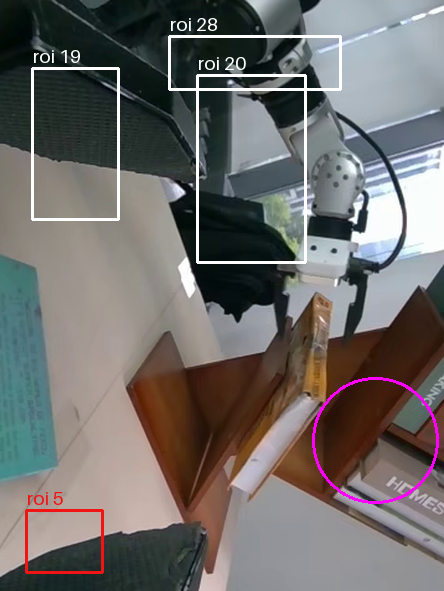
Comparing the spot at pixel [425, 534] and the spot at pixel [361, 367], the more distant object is the spot at pixel [361, 367].
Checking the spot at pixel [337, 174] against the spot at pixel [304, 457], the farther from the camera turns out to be the spot at pixel [304, 457].
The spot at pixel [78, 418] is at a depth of 42.6 centimetres.
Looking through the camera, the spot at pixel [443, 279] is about 50.1 centimetres away.
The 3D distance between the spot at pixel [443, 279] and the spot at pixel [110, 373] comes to 36.1 centimetres.
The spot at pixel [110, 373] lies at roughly 50.0 centimetres from the camera.
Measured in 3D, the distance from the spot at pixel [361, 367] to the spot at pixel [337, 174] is 24.9 centimetres.
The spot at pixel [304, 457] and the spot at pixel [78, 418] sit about 28.3 centimetres from each other.
